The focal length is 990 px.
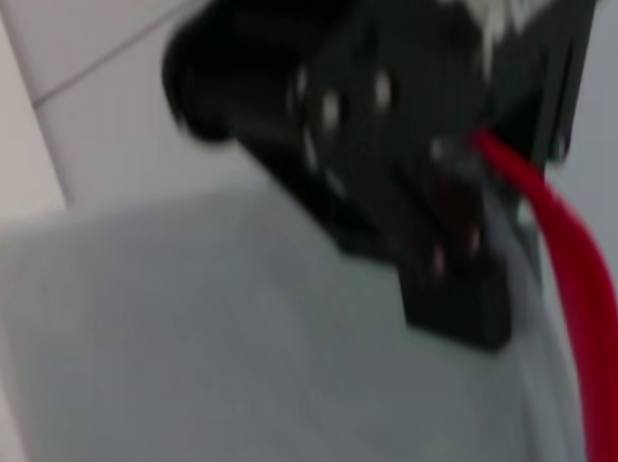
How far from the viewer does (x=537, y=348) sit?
19.7 cm

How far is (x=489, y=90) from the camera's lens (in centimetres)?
15.7

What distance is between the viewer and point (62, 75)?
1.825ft

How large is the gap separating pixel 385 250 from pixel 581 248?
0.03m

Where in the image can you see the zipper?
[589, 353]

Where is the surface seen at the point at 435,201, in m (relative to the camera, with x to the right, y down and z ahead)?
(0.021, -0.005, 0.163)

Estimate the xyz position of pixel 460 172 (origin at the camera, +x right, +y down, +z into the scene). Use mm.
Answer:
(26, -10, 167)

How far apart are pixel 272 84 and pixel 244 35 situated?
1.2 centimetres

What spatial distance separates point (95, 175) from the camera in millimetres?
537

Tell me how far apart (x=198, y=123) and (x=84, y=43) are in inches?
16.89

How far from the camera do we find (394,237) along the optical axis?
158 mm

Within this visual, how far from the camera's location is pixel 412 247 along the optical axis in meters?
0.16

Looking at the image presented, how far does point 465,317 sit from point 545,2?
0.201ft

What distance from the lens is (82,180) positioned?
540mm

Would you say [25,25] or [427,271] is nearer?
[427,271]

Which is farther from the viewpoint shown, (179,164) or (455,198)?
(179,164)

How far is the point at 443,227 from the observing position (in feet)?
0.55

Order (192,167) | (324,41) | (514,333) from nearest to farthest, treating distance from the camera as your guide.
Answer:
(324,41)
(514,333)
(192,167)
